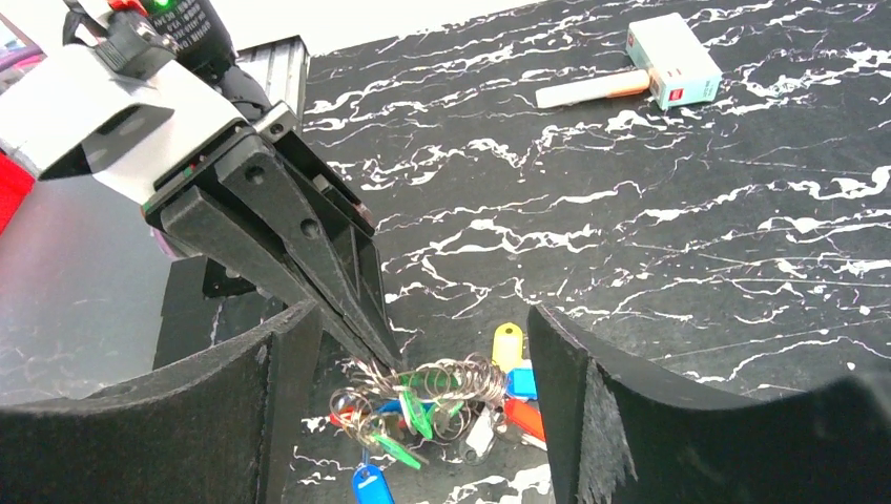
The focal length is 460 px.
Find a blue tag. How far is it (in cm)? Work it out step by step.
Position in the image: (369, 483)
Edges: (352, 484), (387, 484)
Apparent size = 387 − 352 = 35 px
Actual size ≈ 2.5 cm
Depth = focal length × actual size ÷ apparent size = 460 × 2.5 ÷ 35 = 32.9 cm
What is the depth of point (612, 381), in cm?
7.9
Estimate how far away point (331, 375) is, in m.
0.372
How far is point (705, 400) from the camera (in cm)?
6.3
